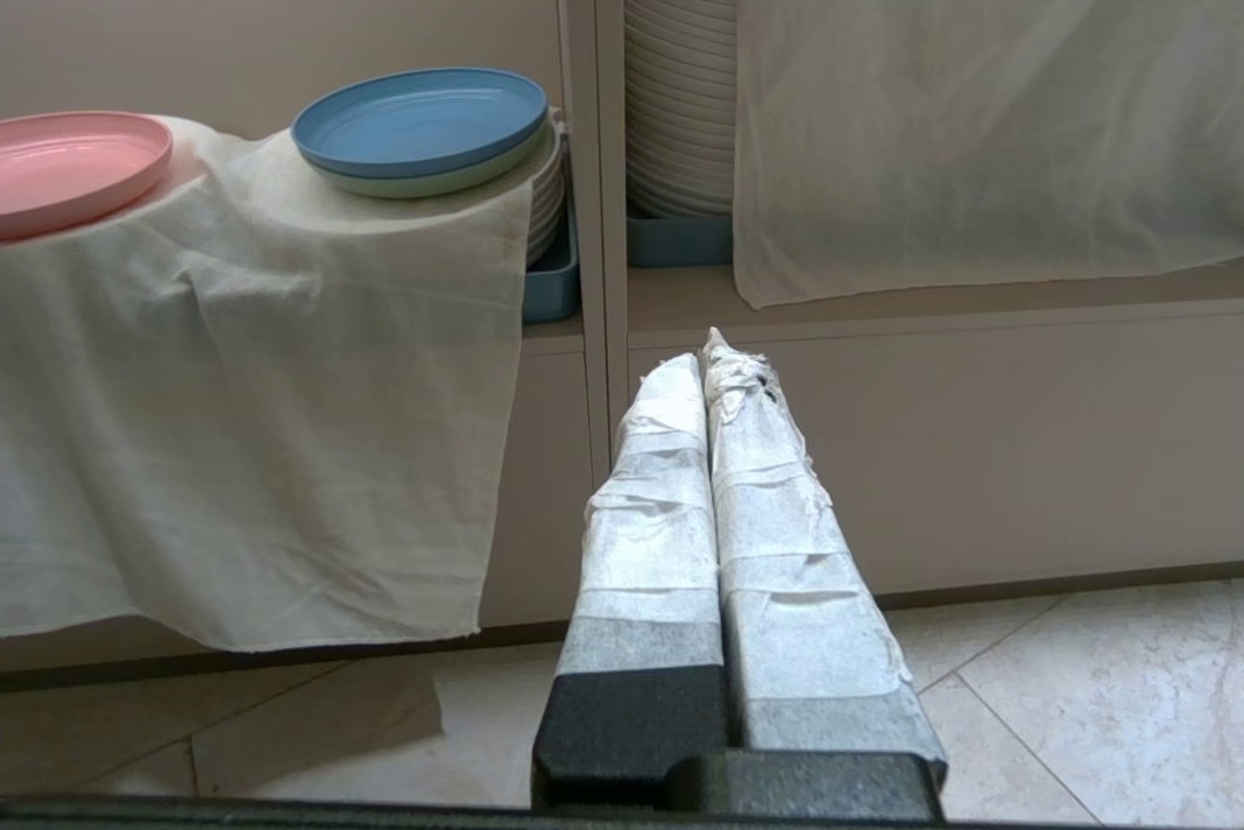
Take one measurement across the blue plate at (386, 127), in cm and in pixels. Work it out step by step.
Physical size ≈ 18.9 cm
Edges: (294, 142), (545, 103)
Size in pixels = sqrt((545 - 294)^2 + (142 - 103)^2) = 254 px
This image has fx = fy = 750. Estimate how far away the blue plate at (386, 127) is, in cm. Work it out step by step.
Distance from the camera = focal length * physical size / size in pixels = 750 * 18.9 / 254 = 55.8 cm
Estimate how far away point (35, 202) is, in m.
0.514
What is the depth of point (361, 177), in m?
0.518
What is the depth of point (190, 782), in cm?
69.6
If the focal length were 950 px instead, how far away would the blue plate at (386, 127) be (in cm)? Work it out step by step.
Distance from the camera = focal length * physical size / size in pixels = 950 * 18.9 / 254 = 70.7 cm
